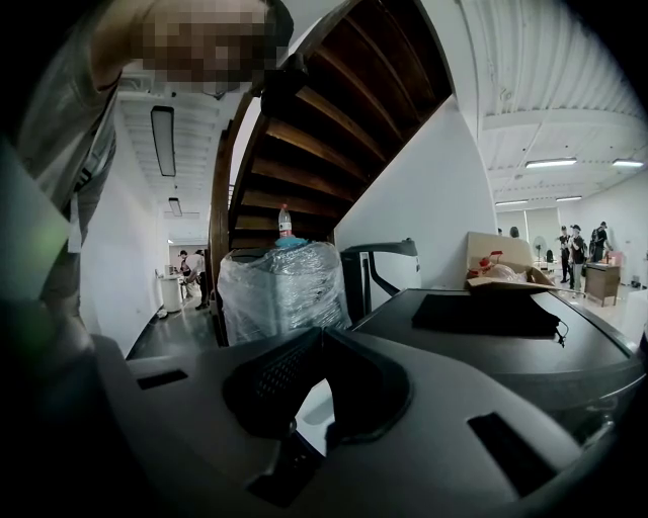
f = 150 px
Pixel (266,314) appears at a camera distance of 53.8 cm.
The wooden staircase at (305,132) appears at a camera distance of 92.5 cm.
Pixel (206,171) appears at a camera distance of 206.3 cm.
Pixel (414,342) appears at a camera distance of 23.9 cm.
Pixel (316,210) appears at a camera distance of 160.7 cm.
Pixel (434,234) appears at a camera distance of 121.8 cm.
